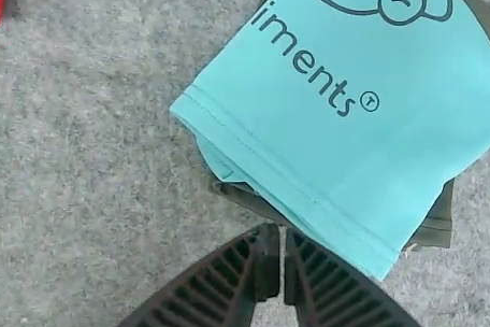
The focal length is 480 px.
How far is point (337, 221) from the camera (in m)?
0.248
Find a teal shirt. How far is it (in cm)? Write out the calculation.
Position in the image: (359, 84)
Edges: (258, 9), (457, 175)
Apparent size = sqrt((457 - 258)**2 + (175 - 9)**2) = 259 px
Real size ~ 14.2 cm
Distance = focal length * real size / apparent size = 480 * 14.2 / 259 = 26.3 cm
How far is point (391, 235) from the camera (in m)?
0.256
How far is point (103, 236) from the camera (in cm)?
27.3
